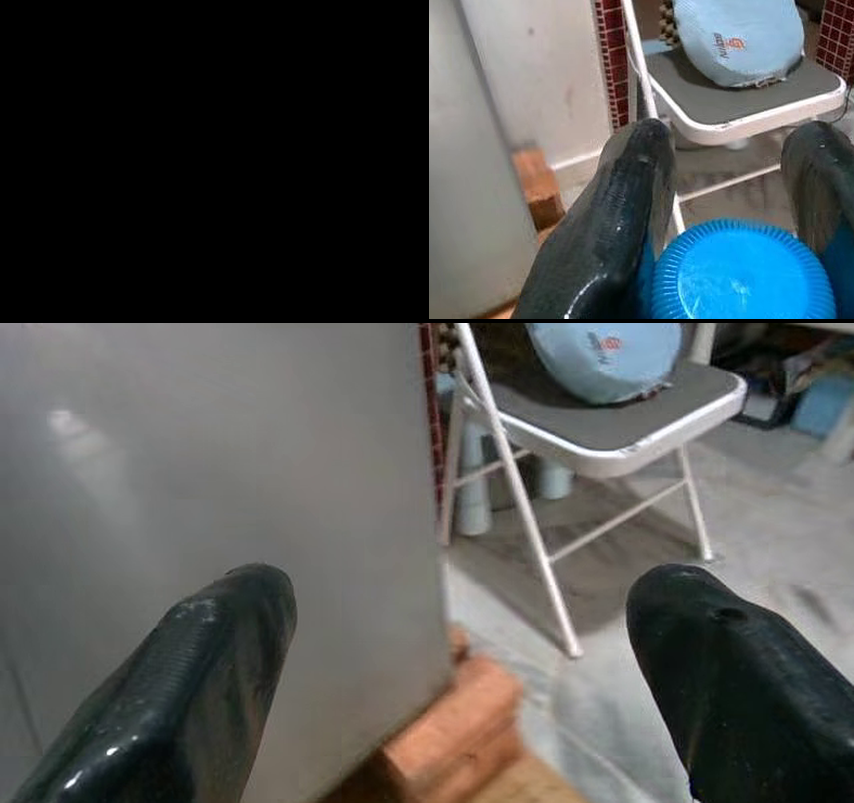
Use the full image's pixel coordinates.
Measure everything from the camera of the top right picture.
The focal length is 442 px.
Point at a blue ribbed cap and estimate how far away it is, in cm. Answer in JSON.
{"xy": [740, 298], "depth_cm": 6.3}
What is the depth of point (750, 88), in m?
0.95
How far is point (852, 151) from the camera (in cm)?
8.1
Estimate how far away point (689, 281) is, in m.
0.06
